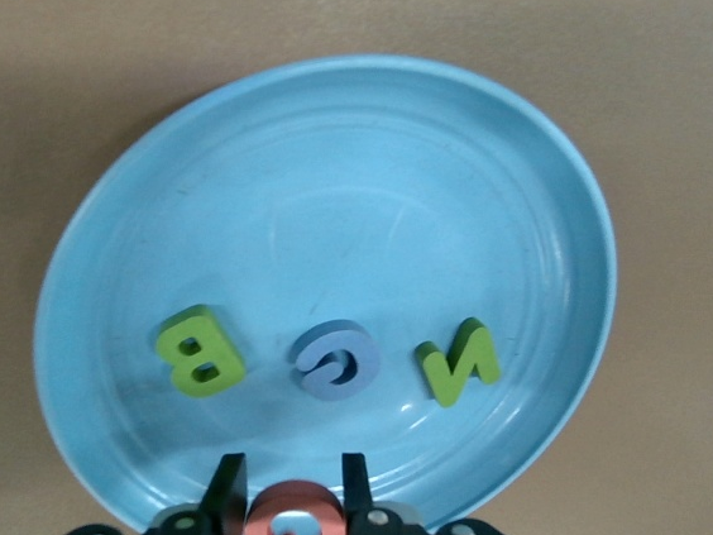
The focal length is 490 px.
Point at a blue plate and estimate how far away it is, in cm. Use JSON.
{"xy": [388, 192], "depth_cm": 16.3}
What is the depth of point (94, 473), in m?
0.16
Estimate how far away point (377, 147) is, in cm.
15.3
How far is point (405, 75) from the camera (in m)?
0.13
